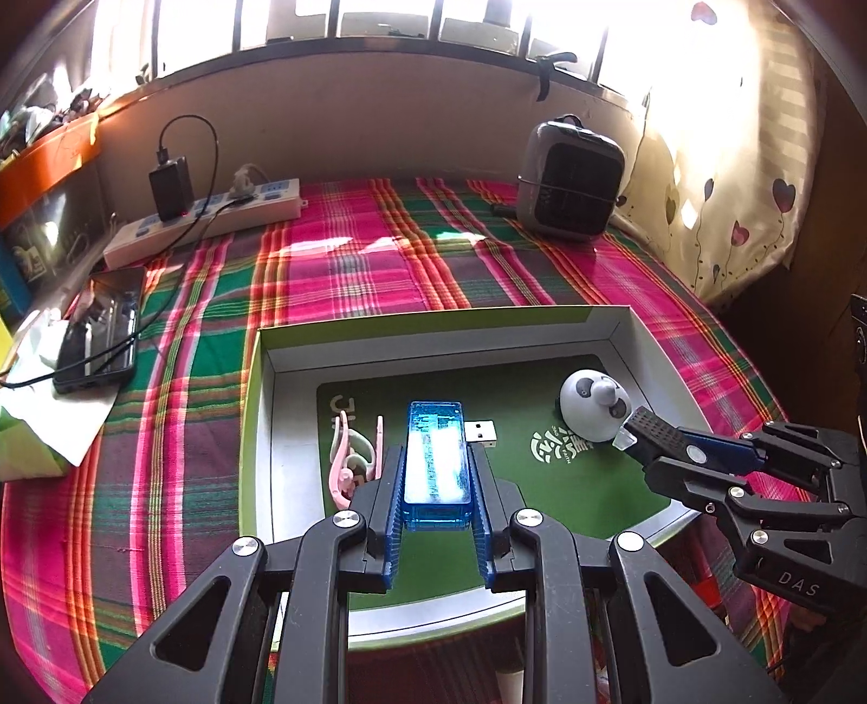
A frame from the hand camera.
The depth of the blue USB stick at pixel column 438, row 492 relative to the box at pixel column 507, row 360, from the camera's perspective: closer.
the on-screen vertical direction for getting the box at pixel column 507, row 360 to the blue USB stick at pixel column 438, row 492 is down
